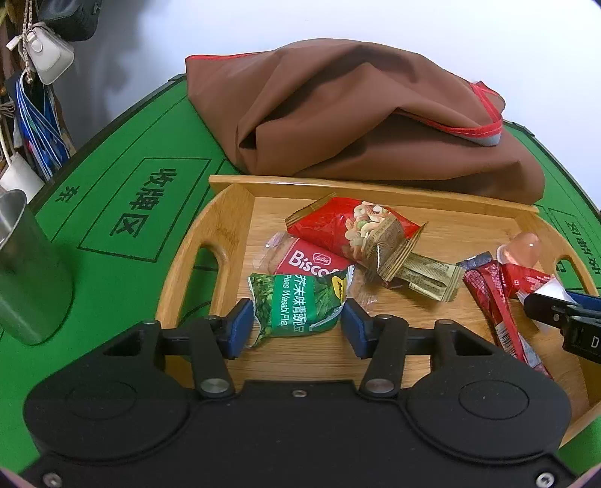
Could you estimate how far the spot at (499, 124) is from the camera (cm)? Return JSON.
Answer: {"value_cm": 21.0}
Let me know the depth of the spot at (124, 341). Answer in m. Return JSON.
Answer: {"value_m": 0.076}
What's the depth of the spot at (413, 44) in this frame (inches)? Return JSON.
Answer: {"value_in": 20.2}
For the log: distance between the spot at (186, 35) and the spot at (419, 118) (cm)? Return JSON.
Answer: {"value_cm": 64.7}
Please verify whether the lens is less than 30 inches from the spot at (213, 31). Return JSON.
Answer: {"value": true}
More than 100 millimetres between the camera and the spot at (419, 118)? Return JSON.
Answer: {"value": true}
